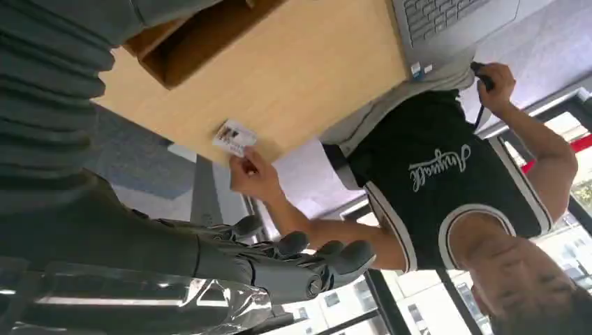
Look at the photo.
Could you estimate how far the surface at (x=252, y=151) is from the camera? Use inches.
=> 23.4 in.
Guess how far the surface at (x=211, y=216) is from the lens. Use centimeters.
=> 133.3 cm.
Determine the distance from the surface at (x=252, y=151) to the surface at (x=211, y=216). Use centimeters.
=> 82.8 cm.
